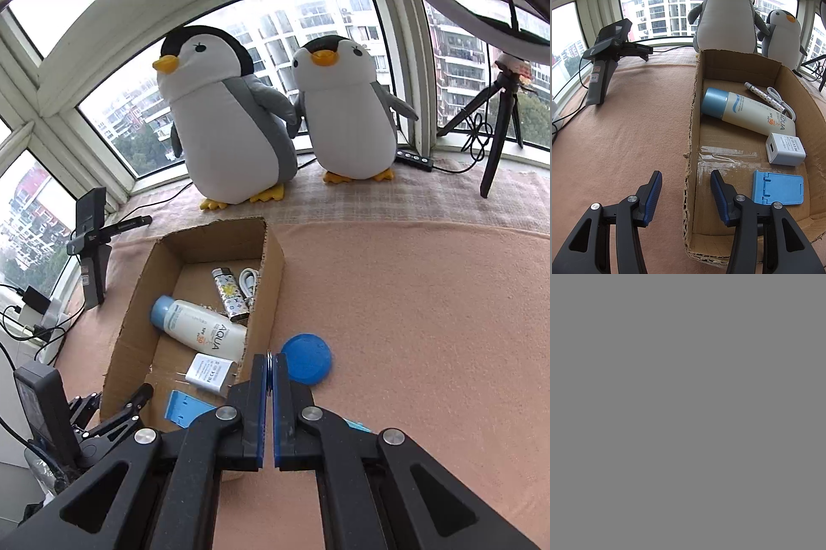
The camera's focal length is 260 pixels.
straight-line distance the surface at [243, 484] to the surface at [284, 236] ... 0.29 m
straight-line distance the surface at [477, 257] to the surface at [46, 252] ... 0.82 m
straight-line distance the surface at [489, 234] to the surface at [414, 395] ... 0.22 m
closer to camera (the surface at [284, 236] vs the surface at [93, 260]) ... the surface at [284, 236]
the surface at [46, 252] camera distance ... 0.46 m
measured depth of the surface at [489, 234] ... 0.24 m
